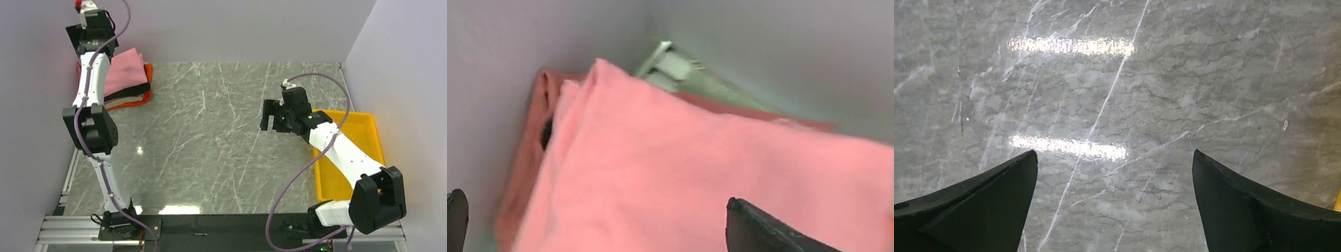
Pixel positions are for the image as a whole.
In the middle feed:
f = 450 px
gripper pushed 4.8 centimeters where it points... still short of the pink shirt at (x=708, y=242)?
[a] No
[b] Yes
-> [b]
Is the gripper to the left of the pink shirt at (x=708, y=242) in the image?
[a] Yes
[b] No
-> [a]
